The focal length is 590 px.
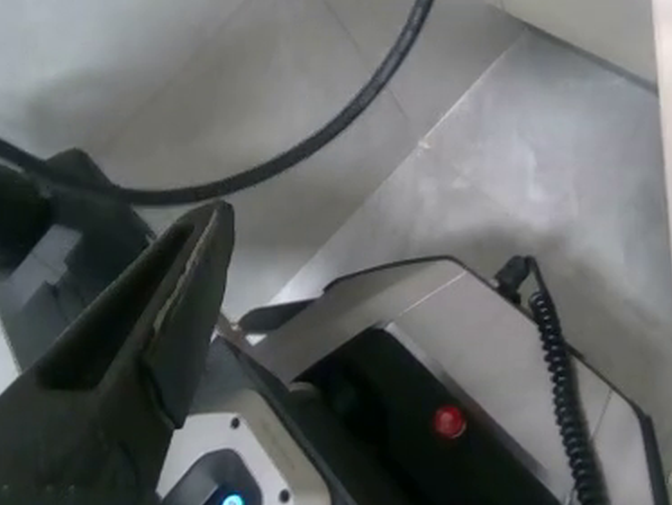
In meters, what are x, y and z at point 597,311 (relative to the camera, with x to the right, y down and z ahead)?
(0.344, 0.078, 0.738)

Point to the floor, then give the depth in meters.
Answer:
[521,163], 0.869 meters

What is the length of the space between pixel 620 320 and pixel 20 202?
662 millimetres

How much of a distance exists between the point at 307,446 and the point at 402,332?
237mm

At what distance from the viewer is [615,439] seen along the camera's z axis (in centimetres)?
46.3

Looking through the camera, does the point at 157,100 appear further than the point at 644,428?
Yes

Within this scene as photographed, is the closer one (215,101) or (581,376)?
(581,376)

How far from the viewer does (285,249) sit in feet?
3.19

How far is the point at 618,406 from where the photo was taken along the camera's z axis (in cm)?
47.3

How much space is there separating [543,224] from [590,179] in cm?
9.4

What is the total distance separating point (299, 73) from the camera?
0.78 meters

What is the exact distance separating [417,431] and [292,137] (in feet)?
1.51

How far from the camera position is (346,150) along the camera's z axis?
2.983 ft

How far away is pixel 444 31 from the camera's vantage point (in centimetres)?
84.8

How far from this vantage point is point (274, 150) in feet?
2.78

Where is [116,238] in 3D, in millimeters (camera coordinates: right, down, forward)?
(-173, -11, 495)

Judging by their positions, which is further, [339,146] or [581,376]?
[339,146]

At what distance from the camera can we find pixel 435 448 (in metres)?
0.55
